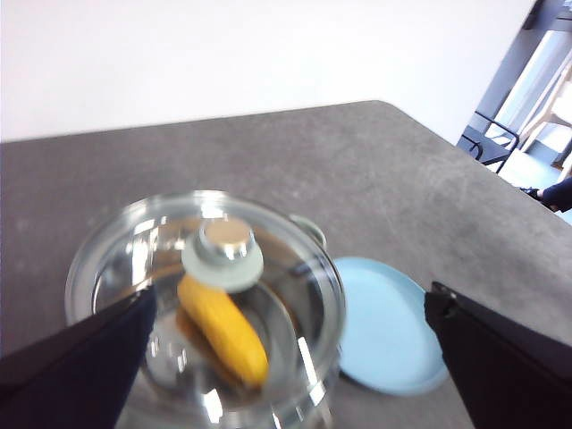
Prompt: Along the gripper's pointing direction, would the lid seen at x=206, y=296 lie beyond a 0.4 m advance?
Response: No.

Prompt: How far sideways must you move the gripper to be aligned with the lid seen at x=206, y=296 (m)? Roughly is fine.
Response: 0.09 m left.

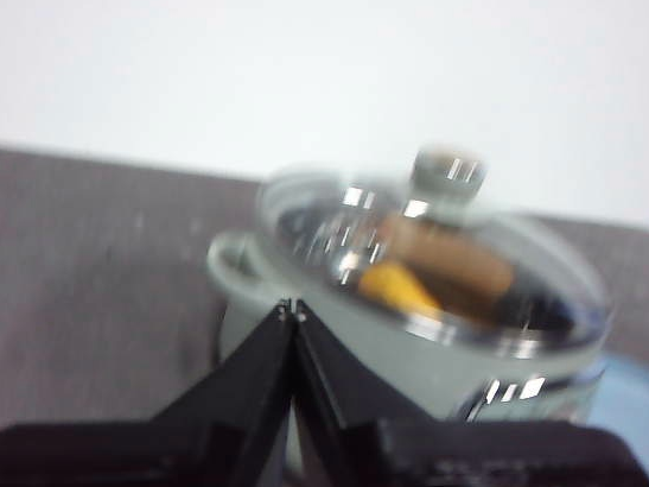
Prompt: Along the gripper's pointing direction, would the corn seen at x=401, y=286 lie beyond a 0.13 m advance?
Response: Yes.

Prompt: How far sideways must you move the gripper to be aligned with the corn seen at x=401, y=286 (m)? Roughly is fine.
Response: 0.08 m right.

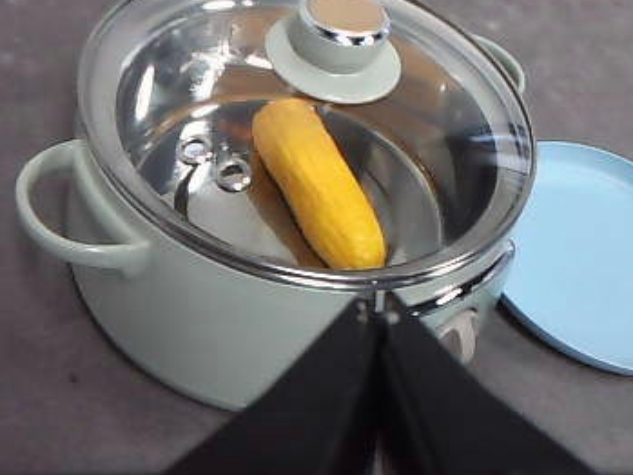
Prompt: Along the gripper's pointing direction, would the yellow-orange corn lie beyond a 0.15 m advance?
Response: Yes.

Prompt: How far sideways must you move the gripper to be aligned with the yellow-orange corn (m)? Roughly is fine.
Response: 0.03 m left.

